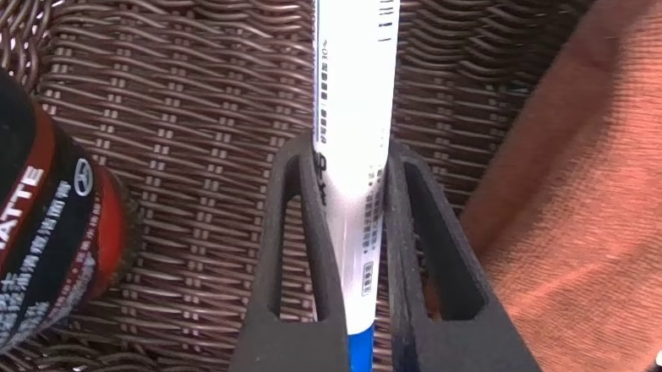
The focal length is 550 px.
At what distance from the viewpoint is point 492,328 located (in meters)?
0.081

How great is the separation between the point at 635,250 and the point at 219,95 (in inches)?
5.70

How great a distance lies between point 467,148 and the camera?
21.7cm

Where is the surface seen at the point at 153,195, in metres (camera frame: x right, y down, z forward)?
(-0.065, 0.004, 0.197)

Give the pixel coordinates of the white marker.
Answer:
[358, 35]

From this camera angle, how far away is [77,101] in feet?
0.644

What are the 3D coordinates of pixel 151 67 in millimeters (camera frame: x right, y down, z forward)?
(-68, -45, 203)

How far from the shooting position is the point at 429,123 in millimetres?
217

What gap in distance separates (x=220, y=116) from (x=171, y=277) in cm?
6.2

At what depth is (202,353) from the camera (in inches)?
7.66

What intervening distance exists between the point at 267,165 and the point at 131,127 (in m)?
0.052

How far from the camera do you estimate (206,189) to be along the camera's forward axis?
0.201m

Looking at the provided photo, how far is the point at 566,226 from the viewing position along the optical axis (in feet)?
0.448

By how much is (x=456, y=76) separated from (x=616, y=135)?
0.104 meters

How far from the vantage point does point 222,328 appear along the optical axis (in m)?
0.196

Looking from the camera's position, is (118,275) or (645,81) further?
(118,275)

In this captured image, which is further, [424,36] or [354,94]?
[424,36]

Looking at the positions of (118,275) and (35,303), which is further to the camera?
(118,275)
